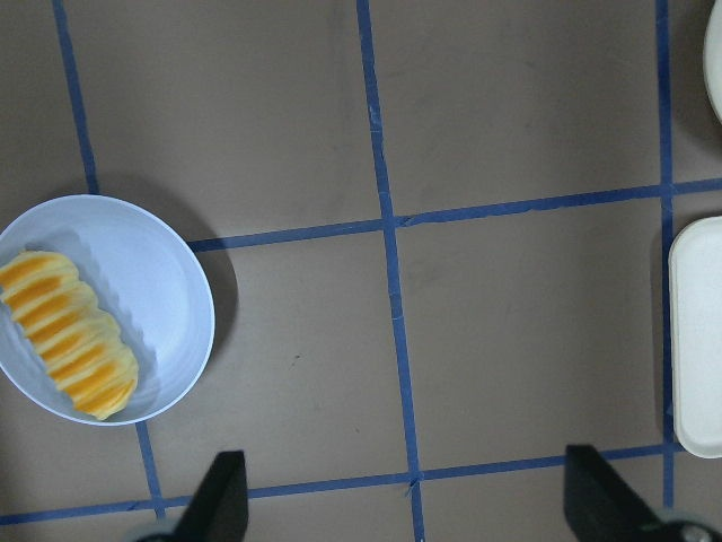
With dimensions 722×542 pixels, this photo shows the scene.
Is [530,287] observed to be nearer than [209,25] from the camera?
No

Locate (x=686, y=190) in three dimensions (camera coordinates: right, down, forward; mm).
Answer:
(272, -66, 444)

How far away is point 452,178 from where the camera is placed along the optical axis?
442 mm

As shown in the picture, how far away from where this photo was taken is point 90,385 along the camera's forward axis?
1.401 feet

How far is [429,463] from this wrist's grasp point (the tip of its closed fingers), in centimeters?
35.5

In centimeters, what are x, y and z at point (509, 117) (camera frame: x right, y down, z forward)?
(11.8, -12.4, 43.3)

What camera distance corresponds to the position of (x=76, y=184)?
0.44 meters

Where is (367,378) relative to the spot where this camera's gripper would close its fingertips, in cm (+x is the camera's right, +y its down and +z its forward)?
(-1.1, 4.1, 31.5)

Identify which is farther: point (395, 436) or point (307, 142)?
point (395, 436)

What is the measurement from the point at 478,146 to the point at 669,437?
0.33 meters

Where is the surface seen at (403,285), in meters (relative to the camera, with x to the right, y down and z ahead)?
(0.031, 0.016, 0.459)

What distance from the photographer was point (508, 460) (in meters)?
0.49

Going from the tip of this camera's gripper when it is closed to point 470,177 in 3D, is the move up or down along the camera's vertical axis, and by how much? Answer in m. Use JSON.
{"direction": "up", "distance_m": 0.136}

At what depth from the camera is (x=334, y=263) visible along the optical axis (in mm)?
455

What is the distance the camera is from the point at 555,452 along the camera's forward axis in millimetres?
487

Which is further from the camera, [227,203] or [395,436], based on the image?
[395,436]

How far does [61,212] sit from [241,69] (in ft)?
0.63

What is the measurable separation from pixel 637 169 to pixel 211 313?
1.246ft

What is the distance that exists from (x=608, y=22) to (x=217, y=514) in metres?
0.46

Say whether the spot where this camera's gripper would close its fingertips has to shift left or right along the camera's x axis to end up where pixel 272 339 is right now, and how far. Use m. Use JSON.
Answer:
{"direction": "left", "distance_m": 0.096}

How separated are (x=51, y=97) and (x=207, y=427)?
1.033 feet

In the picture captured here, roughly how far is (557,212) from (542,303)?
8.0 cm

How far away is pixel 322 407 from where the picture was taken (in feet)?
1.57

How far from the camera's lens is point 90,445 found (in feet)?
1.60

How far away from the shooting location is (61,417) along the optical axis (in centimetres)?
48.3
